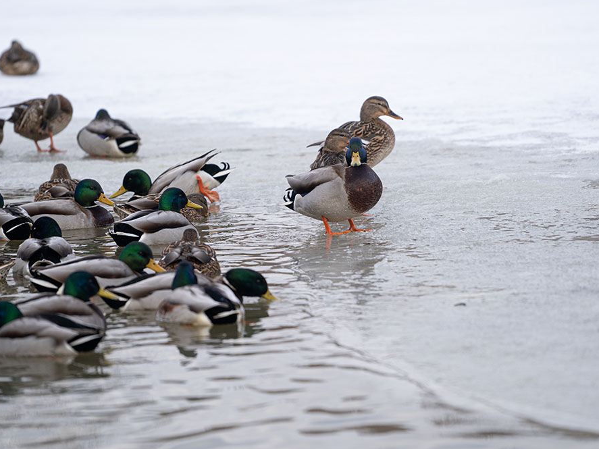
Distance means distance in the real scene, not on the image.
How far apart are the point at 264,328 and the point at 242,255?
313 centimetres

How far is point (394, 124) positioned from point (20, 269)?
13952 millimetres

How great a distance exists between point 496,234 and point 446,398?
5413 millimetres

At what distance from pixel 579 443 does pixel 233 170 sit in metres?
13.1

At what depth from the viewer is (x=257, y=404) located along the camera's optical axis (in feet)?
21.9

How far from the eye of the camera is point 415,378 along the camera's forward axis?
23.1 feet

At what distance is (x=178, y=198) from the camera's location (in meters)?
13.4

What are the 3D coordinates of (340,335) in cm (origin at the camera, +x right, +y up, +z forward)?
(19, -51, 816)

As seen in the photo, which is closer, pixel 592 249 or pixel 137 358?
pixel 137 358

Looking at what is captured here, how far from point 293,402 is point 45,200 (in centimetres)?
824

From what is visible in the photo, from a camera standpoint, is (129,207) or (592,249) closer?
(592,249)

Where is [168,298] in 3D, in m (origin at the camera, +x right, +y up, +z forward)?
(-0.66, -0.37, 8.93)

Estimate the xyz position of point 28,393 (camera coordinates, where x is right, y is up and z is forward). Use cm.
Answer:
(-109, -68, 710)

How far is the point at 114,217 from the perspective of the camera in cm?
1534

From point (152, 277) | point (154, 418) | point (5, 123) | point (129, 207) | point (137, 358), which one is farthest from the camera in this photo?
point (5, 123)

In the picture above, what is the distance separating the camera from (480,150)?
19467 millimetres

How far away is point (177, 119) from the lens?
26.8 meters

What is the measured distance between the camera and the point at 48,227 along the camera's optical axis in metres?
12.0

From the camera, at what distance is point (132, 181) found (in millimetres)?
15631

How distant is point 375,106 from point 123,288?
8552 millimetres

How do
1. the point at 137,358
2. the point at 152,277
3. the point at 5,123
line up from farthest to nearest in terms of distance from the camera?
the point at 5,123, the point at 152,277, the point at 137,358

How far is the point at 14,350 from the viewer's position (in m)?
7.98
